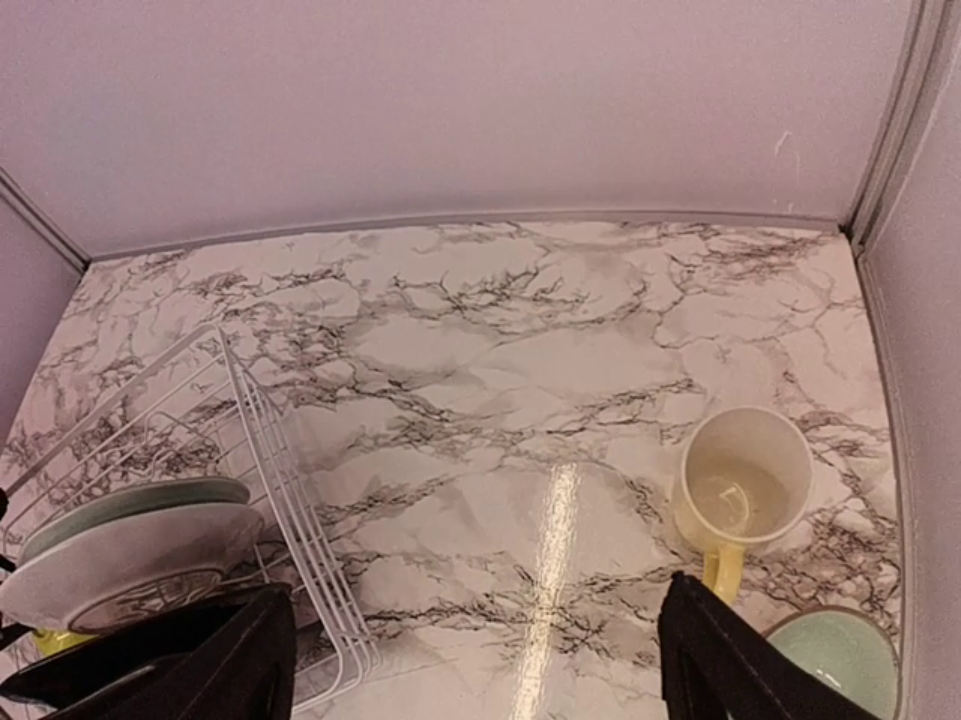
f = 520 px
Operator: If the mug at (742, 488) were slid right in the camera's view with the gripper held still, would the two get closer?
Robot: no
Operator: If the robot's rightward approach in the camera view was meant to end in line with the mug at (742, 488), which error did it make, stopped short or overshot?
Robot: stopped short
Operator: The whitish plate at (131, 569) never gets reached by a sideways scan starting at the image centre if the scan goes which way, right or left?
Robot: right
